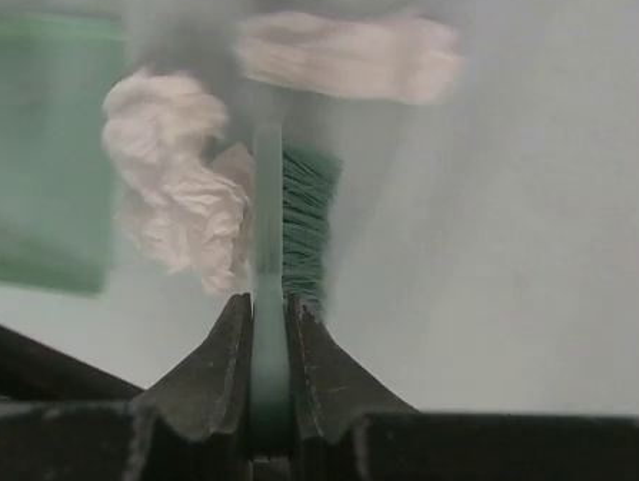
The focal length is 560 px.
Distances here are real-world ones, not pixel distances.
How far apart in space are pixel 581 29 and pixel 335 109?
0.370ft

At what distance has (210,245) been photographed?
0.881 ft

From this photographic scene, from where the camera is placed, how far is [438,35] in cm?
26.1

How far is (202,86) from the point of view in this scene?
27.7 centimetres

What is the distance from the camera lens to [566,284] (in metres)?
0.273

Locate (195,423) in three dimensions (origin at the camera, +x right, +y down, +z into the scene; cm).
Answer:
(-1.6, 2.3, 7.0)

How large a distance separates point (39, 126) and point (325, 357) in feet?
0.856

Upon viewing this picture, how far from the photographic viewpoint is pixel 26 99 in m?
0.292

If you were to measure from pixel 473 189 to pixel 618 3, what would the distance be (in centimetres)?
9.8

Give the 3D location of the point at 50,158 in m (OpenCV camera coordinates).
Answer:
(-0.148, -0.046, 0.296)

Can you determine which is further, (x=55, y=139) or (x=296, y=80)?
(x=55, y=139)

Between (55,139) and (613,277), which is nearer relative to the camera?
(613,277)

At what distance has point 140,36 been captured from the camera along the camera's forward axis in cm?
27.8

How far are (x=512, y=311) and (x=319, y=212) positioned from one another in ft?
0.346

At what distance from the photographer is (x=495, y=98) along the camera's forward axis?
10.33 inches

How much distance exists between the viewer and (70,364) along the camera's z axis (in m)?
0.316

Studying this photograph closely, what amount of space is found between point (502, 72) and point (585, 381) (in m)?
0.153

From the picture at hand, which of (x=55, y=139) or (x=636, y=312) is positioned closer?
(x=636, y=312)

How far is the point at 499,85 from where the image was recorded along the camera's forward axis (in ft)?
0.857

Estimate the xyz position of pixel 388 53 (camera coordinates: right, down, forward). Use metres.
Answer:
(0.031, -0.088, 0.265)

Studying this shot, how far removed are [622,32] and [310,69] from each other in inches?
5.39
